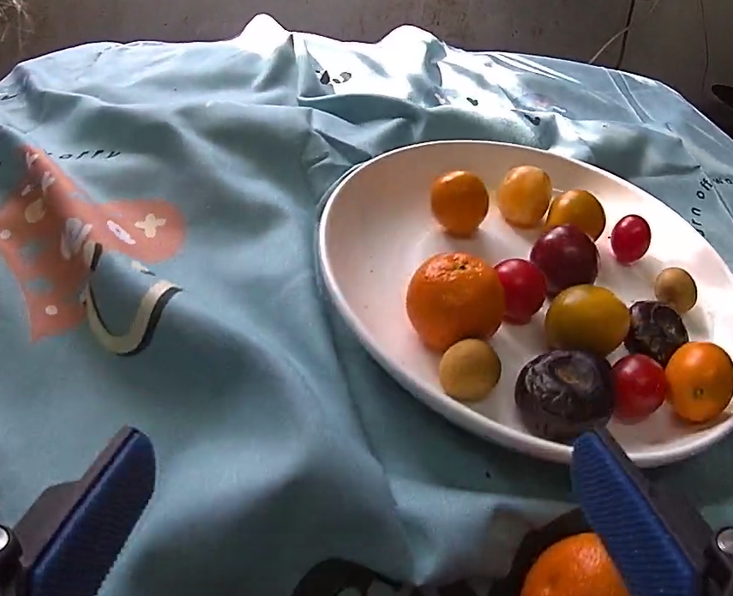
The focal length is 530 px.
Distance of the light blue cloth located at (207, 339) from the lens? (Unit: centimeters)
=> 20.3
Distance of point (358, 374) from the lens? (Unit: centimeters)
=> 23.2
Distance of point (435, 56) from the lens? (Unit: centimeters)
=> 54.9
Distance of point (405, 316) from the lens? (Unit: centimeters)
=> 25.8
Distance of point (617, 140) from the lens? (Unit: centimeters)
=> 40.8
Distance of point (111, 306) from the lens? (Unit: centimeters)
=> 22.2
Let me know the depth of point (597, 455). (Unit: centimeters)
=> 10.1
i need the depth for point (219, 179)
(Unit: centimeters)
=> 29.5
